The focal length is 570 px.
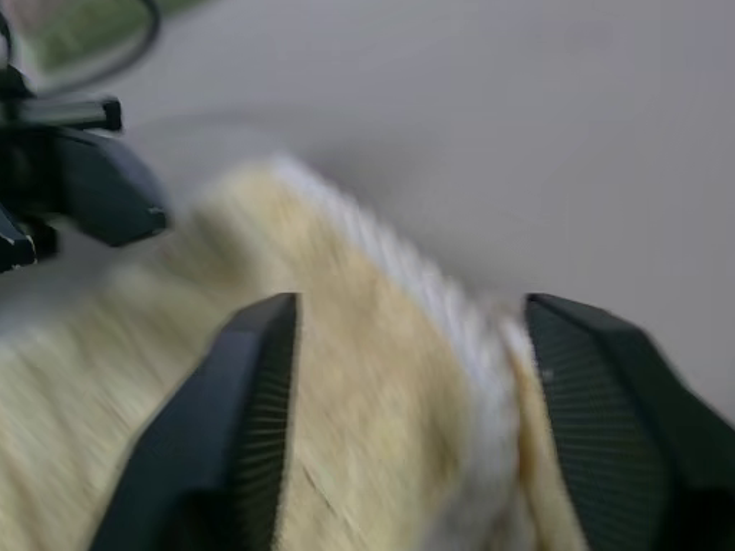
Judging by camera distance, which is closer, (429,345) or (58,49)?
(429,345)

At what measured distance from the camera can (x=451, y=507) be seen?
0.387ft

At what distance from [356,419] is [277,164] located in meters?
0.124

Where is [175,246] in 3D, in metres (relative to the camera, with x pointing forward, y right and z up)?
(0.193, -0.066, 0.010)

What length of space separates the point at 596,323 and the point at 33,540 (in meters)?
0.137

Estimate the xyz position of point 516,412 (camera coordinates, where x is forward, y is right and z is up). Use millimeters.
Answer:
(130, 34, -31)

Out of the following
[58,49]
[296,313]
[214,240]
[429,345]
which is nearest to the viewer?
[296,313]

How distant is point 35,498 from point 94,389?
0.030 m

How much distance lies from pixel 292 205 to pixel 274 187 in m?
0.013

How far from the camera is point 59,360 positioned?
17.0 cm

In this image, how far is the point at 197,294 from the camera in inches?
6.94

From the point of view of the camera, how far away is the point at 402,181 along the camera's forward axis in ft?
0.657

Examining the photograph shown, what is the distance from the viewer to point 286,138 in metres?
0.237

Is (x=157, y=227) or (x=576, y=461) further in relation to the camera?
(x=157, y=227)

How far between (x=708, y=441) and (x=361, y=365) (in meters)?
0.091

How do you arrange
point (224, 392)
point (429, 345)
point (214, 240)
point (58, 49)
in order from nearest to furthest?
point (224, 392), point (429, 345), point (214, 240), point (58, 49)

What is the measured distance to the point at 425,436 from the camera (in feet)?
0.421

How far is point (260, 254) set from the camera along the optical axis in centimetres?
18.4

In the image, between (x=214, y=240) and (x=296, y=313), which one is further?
(x=214, y=240)

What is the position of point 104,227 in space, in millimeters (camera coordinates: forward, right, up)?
(159, -75, 14)

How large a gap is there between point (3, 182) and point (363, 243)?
0.355 feet

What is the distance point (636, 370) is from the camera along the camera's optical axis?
2.87 inches

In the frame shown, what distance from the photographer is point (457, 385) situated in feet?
0.448
